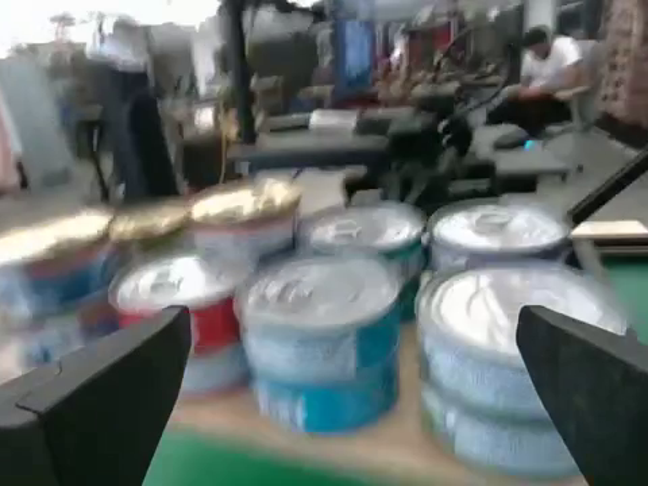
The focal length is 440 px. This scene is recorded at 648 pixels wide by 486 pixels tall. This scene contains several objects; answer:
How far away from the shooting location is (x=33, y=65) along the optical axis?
12.819 ft

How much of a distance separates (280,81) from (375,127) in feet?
11.794

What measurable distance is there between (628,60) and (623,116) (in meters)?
0.474

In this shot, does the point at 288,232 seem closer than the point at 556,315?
No

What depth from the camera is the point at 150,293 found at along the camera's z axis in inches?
9.37

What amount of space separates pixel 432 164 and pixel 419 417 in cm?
34.8

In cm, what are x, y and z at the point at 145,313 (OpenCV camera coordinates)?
(-9.4, 3.7, 22.7)

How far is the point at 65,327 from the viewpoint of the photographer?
0.913 ft

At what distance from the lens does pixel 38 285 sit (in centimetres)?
26.4

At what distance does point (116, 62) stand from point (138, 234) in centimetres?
79.9

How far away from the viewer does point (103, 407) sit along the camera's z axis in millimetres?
70

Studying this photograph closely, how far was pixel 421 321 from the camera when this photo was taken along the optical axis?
203 mm

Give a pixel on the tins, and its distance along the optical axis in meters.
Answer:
(320, 331), 0.195 meters

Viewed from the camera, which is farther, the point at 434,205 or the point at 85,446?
the point at 434,205

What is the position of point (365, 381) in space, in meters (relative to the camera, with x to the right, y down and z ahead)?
(0.020, 0.067, 0.210)

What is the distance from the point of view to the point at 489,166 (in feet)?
1.579

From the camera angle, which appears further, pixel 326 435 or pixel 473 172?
pixel 473 172

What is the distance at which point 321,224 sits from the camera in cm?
30.6
